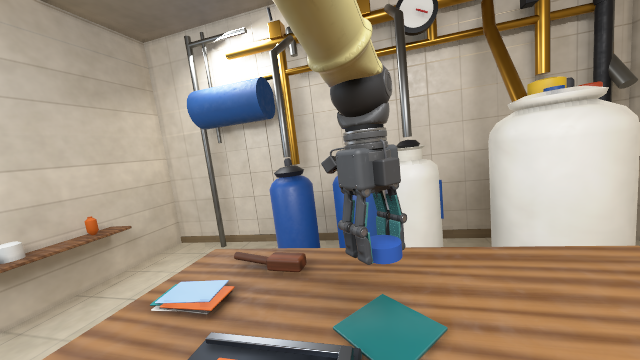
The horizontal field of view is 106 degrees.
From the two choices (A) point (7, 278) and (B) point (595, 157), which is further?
(A) point (7, 278)

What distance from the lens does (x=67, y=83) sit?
235.3 centimetres

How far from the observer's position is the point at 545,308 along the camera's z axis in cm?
40.3

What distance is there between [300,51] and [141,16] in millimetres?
1741

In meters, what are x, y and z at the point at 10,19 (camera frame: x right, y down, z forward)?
(-2.571, -1.333, 2.018)

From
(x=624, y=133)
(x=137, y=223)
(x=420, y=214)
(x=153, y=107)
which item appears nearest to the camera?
(x=624, y=133)

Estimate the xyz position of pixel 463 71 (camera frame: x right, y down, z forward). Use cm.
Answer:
(137.0, -103.6, 231.9)

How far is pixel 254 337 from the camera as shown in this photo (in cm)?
38.3

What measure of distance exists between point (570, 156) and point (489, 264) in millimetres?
1177

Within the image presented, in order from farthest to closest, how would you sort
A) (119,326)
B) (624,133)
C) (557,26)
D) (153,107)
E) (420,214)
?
(153,107) > (557,26) > (420,214) > (624,133) > (119,326)

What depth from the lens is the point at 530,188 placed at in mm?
1381

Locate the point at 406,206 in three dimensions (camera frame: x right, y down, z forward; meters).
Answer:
(0.642, 0.197, 1.803)

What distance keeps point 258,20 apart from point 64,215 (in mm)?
2750

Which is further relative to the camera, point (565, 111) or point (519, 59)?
point (519, 59)

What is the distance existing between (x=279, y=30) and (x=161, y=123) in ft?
6.716

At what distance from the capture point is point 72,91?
2.386 m

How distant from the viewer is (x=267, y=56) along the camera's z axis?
9.104 ft

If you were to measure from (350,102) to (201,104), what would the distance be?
107.31 inches

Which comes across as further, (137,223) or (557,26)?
(137,223)

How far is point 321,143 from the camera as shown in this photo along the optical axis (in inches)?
109.05

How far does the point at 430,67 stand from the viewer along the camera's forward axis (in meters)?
2.384

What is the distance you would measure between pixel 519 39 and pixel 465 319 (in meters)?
2.787

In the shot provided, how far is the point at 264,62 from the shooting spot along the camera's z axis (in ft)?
9.168
